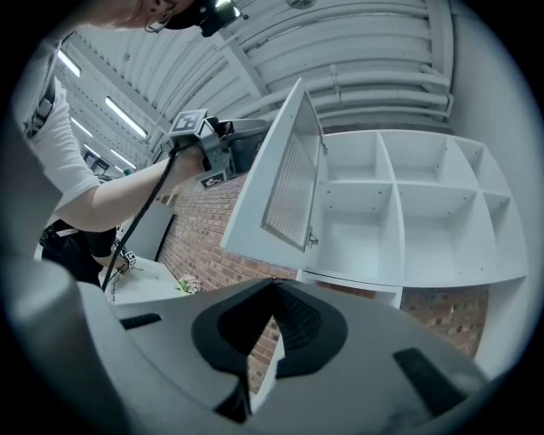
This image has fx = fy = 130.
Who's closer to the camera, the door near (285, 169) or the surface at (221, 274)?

The door near (285, 169) is closer.

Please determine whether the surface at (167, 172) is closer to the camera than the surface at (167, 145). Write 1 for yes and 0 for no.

1

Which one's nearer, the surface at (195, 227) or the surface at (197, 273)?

The surface at (197, 273) is the nearer one.

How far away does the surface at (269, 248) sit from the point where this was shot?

I'd estimate 21.3 centimeters.

